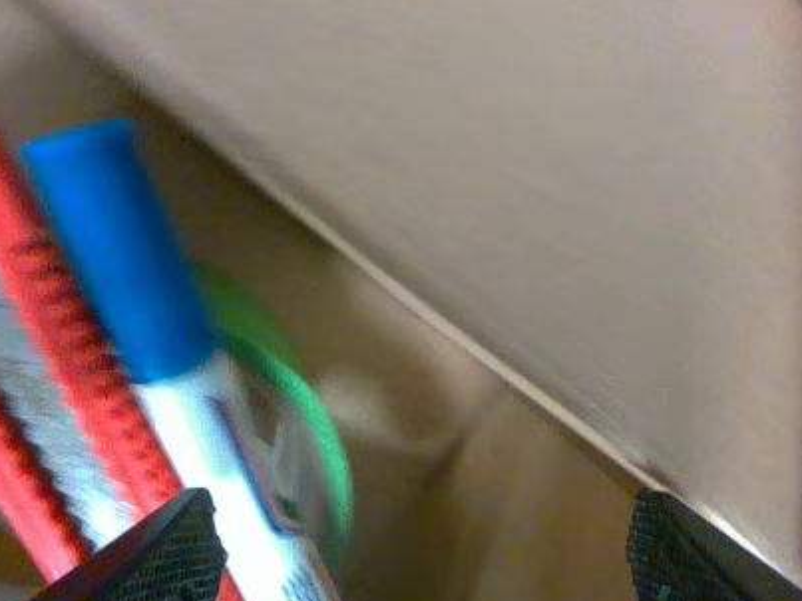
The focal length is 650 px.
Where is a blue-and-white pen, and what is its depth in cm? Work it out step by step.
Location: (90, 180)
Edge pixels: (146, 412), (235, 373)
Span in pixels = sqrt((235 - 146)^2 + (412 - 373)^2) = 97 px
Real span ≈ 1.5 cm
Depth = focal length * real span / span in pixels = 650 * 1.5 / 97 = 10.1 cm
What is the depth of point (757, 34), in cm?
20.4
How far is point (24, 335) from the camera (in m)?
0.099
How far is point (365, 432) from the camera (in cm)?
18.7
